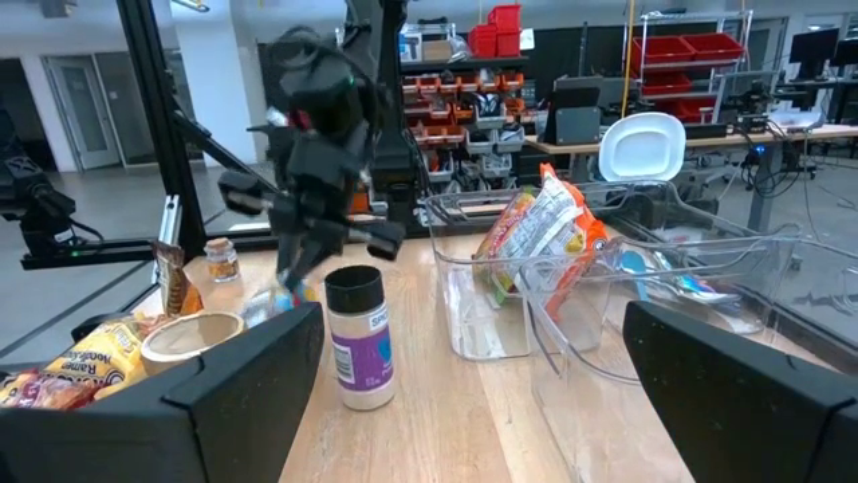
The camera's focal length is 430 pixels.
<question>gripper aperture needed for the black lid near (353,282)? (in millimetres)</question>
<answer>43 millimetres.</answer>
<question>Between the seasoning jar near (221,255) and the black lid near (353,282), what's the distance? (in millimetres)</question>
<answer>382 millimetres.</answer>
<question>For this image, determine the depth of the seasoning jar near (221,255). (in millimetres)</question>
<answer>628 millimetres.</answer>
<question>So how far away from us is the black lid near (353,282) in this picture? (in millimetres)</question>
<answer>337 millimetres.</answer>
